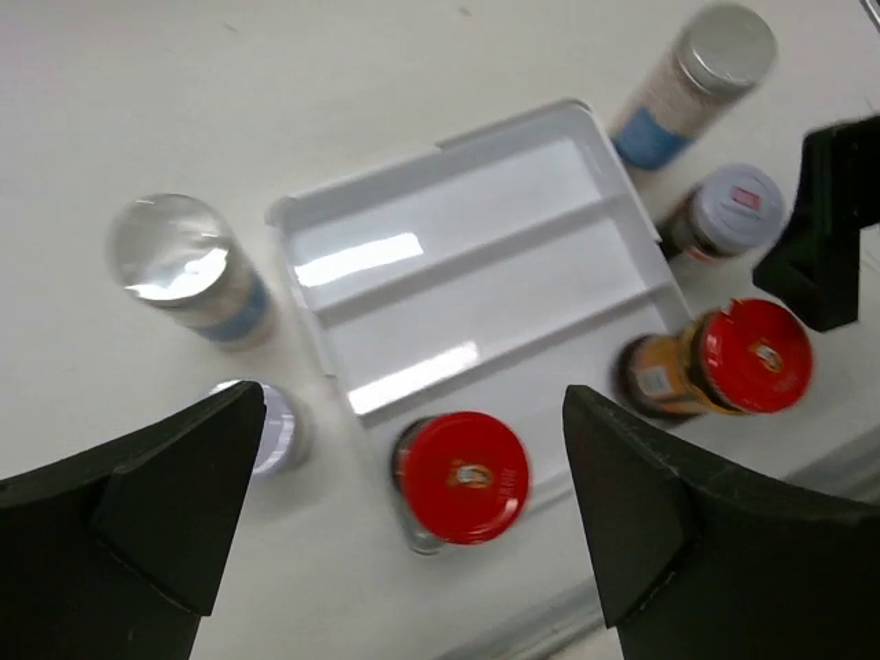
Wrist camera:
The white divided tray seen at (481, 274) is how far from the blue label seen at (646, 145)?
About 15.7 cm.
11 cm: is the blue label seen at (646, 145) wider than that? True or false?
False.
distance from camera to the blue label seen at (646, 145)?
About 40.4 cm.
